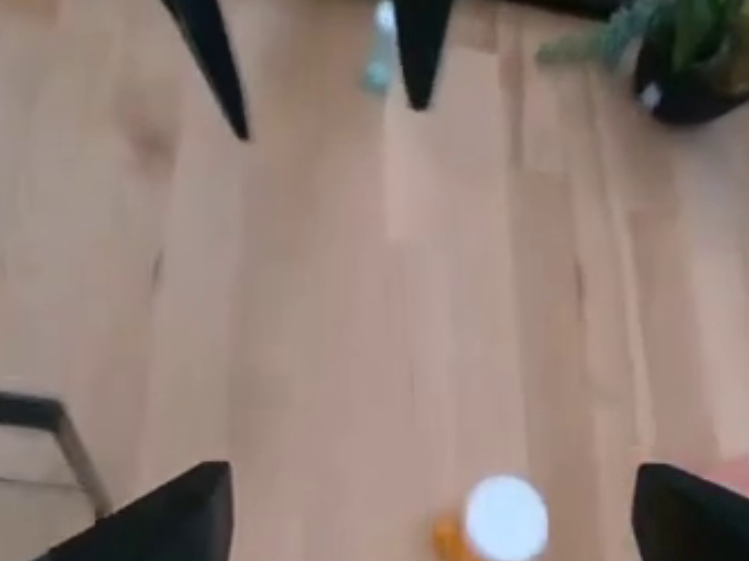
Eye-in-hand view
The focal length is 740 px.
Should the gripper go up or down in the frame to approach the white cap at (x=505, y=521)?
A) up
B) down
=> B
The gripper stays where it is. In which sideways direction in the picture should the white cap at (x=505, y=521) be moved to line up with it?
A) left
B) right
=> A
